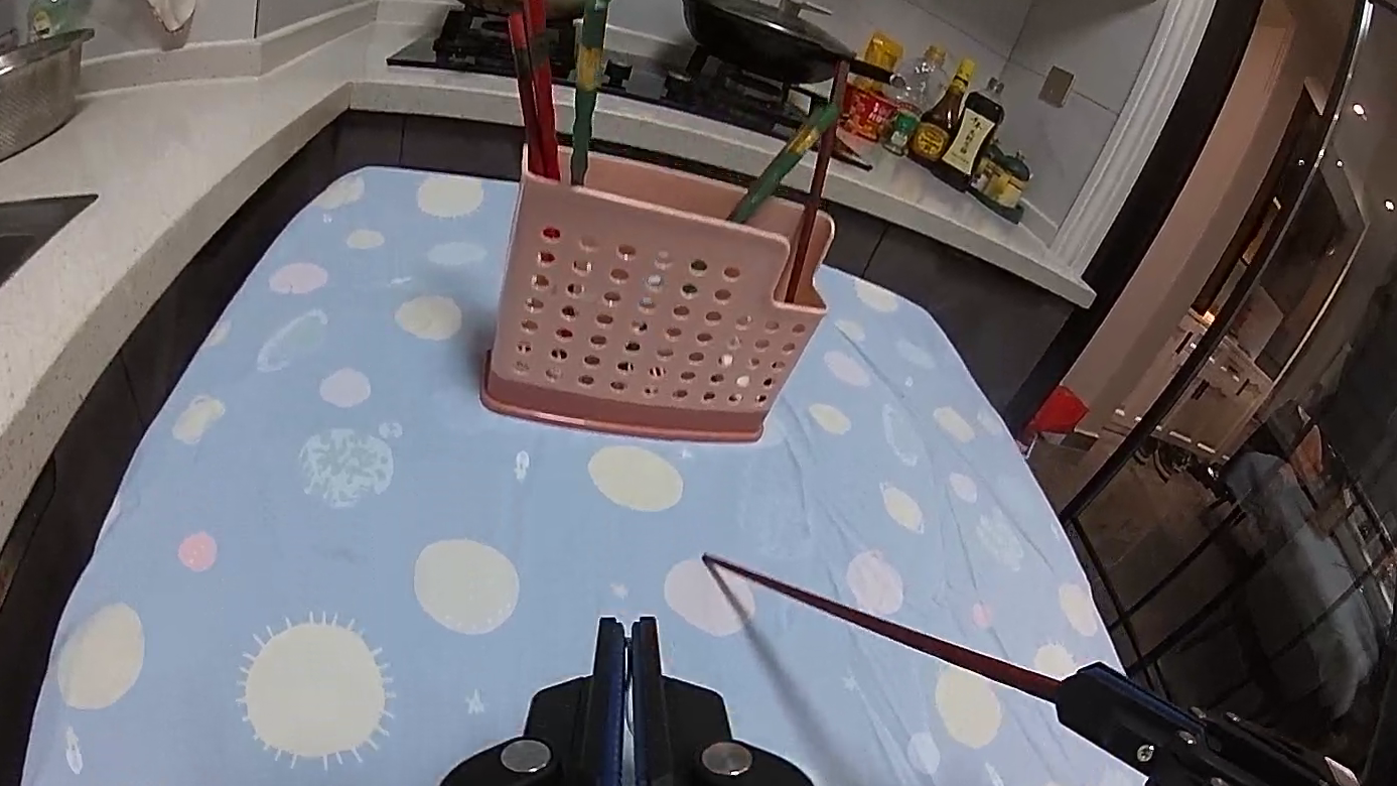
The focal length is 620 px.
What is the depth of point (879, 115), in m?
1.056
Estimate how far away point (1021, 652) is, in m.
0.340
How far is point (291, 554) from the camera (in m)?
0.256
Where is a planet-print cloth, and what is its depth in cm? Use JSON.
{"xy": [337, 575], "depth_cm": 25.7}
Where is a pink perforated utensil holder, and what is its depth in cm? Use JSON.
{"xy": [646, 316], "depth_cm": 31.7}
